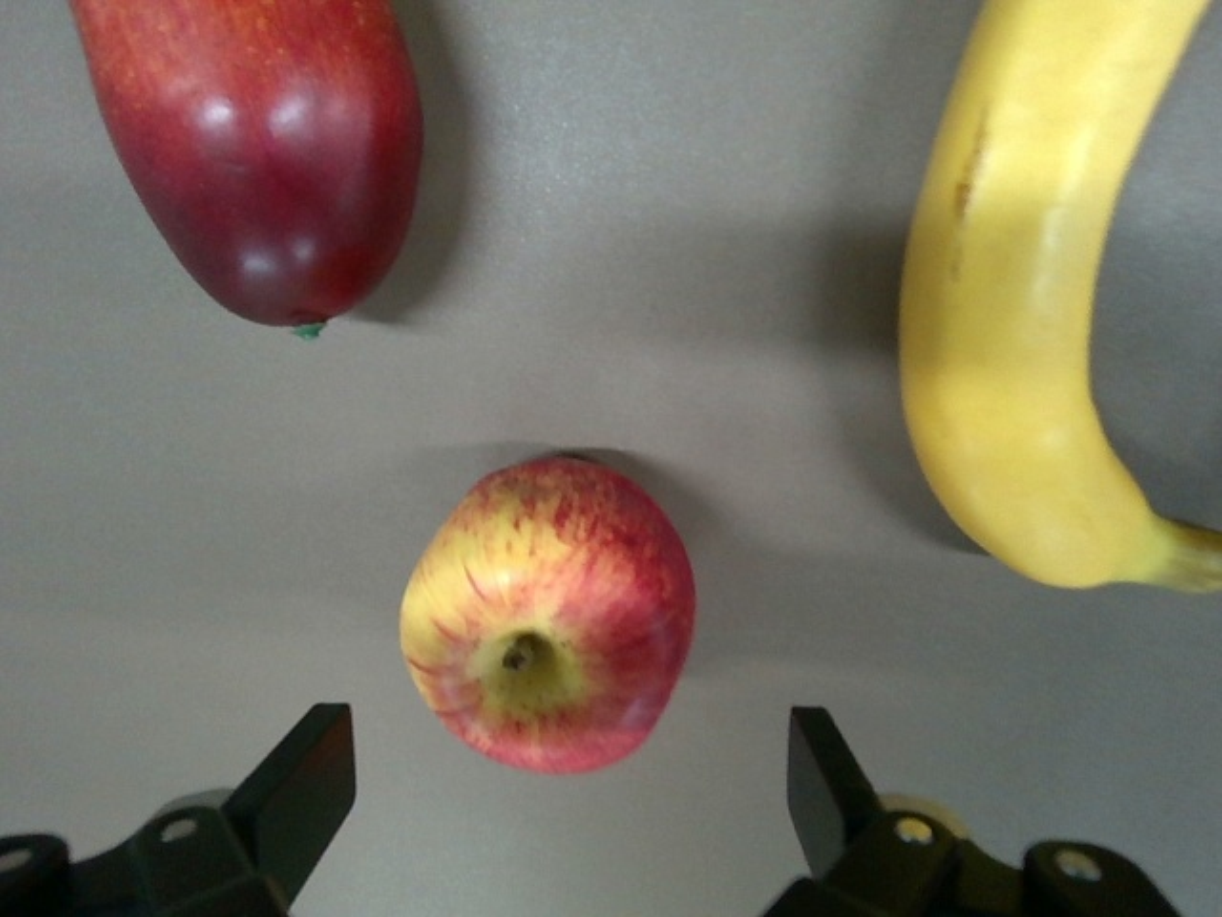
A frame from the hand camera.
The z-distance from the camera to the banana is 139 millimetres.
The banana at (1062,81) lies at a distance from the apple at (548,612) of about 147 millimetres.
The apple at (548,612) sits 163 millimetres from the camera.
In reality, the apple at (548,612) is 67 millimetres wide.
